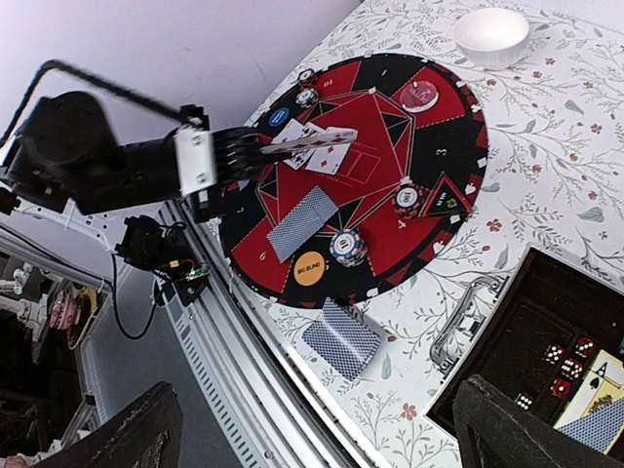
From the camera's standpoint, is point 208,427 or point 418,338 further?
point 208,427

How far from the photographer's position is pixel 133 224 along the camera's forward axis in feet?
1.645

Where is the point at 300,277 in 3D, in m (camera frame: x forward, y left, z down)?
(0.451, 0.018, 0.062)

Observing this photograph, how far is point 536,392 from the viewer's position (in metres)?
0.239

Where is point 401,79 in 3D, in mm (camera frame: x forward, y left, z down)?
(504, -146, -255)

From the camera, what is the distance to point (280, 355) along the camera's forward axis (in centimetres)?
42.4

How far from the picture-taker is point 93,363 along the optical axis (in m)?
0.689

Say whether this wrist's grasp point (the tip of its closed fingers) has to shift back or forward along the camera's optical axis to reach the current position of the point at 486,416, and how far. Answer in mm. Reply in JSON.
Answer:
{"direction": "back", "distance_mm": 17}

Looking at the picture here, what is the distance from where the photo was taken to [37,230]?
57.9 centimetres

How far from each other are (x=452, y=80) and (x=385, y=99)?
0.115m

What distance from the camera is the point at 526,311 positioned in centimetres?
27.4

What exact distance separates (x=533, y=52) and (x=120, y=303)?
0.985 metres

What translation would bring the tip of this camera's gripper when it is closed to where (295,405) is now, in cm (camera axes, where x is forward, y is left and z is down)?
(28.8, 2.4, 16.6)

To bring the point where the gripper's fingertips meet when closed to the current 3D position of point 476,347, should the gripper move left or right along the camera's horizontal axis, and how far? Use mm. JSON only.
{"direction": "right", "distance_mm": 151}

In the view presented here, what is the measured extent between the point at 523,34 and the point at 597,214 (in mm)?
277

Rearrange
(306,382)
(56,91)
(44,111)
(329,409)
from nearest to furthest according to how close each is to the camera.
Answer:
(44,111)
(329,409)
(306,382)
(56,91)

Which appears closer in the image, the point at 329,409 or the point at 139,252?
the point at 329,409

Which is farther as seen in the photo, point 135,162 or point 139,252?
point 139,252

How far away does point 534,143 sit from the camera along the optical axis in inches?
13.58

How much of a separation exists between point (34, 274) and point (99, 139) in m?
1.351

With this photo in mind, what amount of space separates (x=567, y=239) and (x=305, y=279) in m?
0.331

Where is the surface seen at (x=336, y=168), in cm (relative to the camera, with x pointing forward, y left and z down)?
(49.9, -3.5, -9.7)

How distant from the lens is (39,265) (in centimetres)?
61.2

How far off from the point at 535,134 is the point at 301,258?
0.361 m

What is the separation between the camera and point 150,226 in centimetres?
53.0

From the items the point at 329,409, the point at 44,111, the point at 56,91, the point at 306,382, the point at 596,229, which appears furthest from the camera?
the point at 56,91

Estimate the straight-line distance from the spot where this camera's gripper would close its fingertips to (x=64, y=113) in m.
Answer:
0.225
